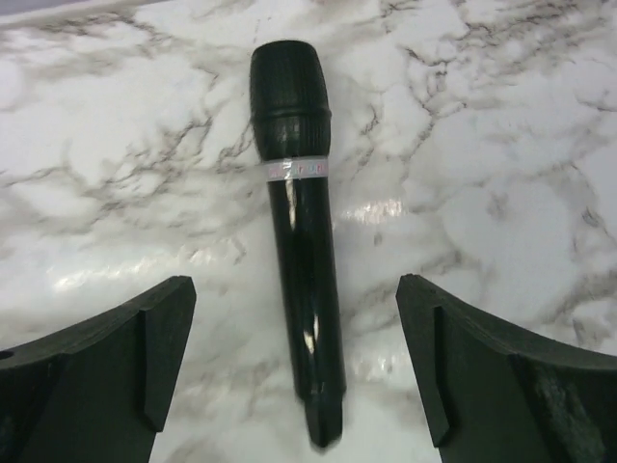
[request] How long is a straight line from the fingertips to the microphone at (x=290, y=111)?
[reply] ~9.4 cm.
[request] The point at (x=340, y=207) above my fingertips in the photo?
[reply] Yes.
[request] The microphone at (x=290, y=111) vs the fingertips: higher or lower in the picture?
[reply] Higher.
